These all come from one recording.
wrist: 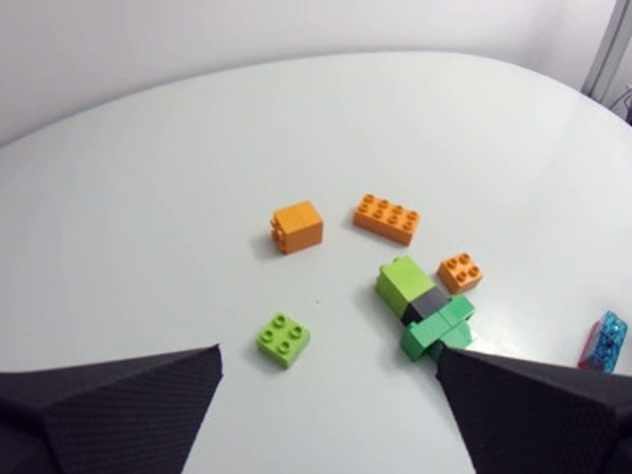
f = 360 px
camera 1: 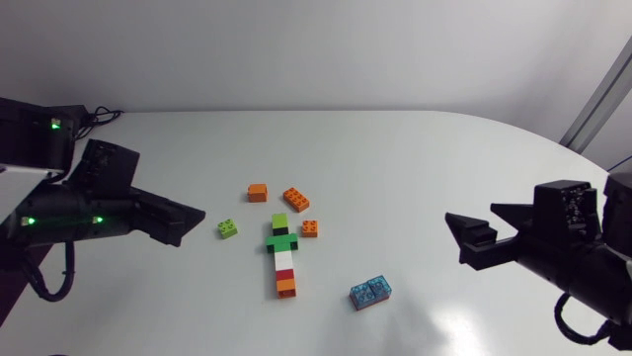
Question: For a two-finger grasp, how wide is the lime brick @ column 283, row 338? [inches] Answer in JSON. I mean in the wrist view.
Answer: {"result_in": 1.3}

